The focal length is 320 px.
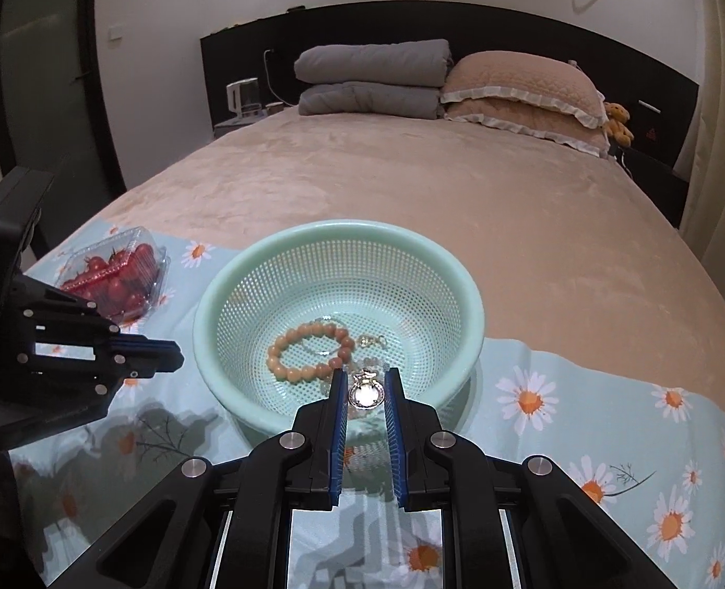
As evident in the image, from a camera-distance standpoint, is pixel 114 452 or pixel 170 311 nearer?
pixel 114 452

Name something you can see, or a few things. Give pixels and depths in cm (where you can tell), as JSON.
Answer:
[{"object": "orange bead bracelet", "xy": [303, 353]}, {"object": "small silver pendant", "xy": [366, 393], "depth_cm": 11.9}, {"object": "pink bed", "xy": [413, 186], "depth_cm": 54.4}, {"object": "mint green mesh basket", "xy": [235, 296]}]

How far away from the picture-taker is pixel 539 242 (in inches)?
16.09

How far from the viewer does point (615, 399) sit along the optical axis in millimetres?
214

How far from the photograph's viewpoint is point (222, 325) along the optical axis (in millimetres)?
232

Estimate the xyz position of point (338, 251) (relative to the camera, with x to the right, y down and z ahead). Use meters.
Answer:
(-0.023, -0.041, 0.306)

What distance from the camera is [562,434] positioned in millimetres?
200

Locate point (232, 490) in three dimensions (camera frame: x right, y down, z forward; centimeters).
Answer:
(-3.1, 4.6, 6.1)

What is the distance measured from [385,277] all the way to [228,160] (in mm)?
685

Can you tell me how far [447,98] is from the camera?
1.06 m

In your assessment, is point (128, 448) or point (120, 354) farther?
point (128, 448)

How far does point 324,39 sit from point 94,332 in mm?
1828

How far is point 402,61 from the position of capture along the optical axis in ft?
3.23

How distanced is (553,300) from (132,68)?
86.95 inches

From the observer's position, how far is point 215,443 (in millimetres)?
215

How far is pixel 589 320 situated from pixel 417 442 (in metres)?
0.32

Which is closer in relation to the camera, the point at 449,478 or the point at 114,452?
the point at 449,478

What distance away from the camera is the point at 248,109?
1.50 metres
